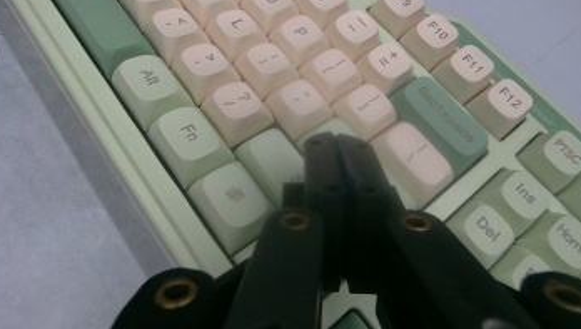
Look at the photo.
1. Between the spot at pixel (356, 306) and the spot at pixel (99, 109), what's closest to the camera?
The spot at pixel (356, 306).
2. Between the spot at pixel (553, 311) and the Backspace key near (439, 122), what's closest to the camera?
The spot at pixel (553, 311).
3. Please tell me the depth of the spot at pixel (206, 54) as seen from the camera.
Approximately 12.1 centimetres.
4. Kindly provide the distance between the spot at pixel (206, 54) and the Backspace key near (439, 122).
Approximately 8.3 centimetres.
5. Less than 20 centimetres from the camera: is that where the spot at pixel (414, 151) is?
Yes.
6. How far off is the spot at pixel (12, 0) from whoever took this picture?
Approximately 13.0 centimetres.
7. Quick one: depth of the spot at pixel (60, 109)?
Approximately 13.4 centimetres.
